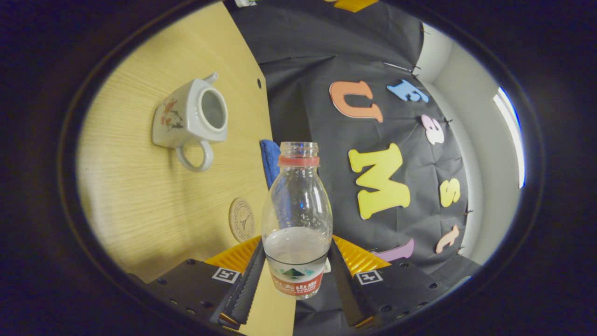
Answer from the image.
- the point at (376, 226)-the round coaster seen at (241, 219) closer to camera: the round coaster seen at (241, 219)
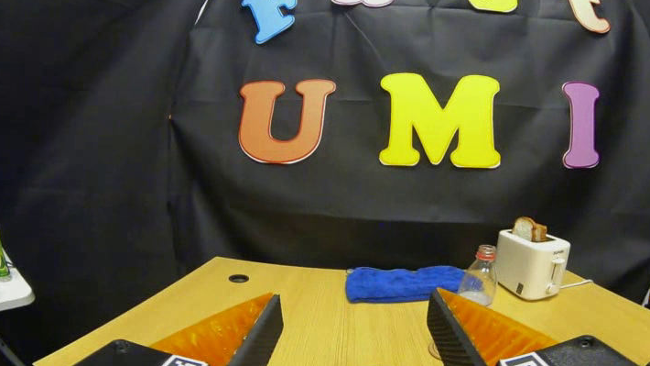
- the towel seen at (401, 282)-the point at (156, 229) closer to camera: the towel seen at (401, 282)
